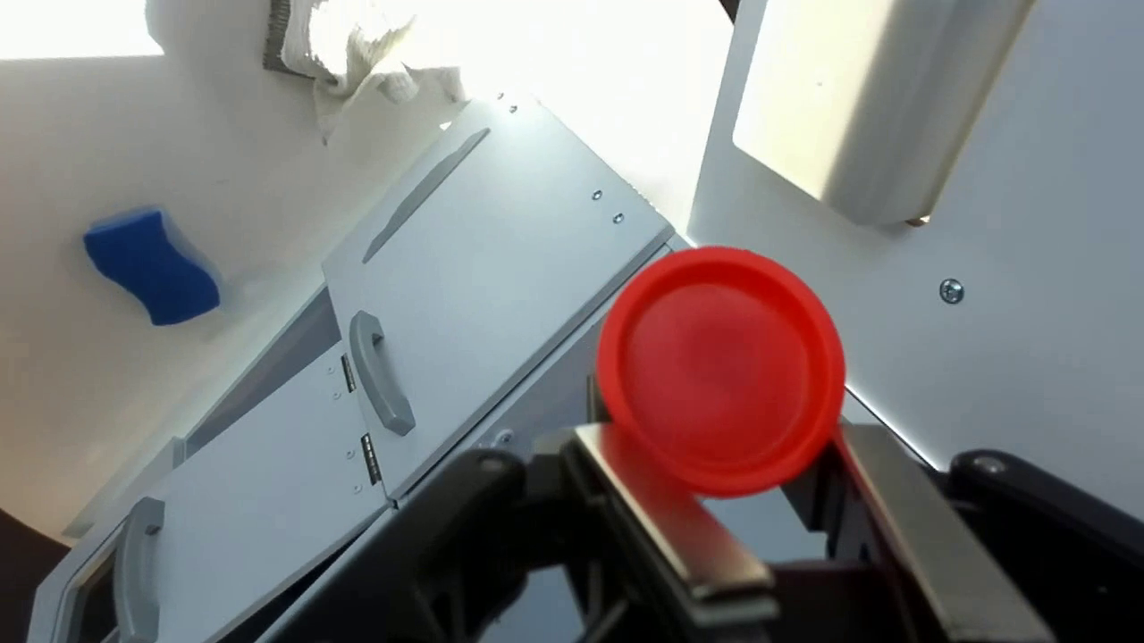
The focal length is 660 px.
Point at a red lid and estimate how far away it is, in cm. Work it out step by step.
Pixel: (720, 369)
Opposite edges: (631, 282), (819, 451)
Size in pixels = sqrt((819 - 631)^2 + (451 - 282)^2) = 253 px
Real size: about 4.6 cm
Distance from the camera = focal length * real size / size in pixels = 660 * 4.6 / 253 = 12.0 cm
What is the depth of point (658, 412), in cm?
12.5
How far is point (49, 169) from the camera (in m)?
0.56
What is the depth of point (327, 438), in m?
0.50
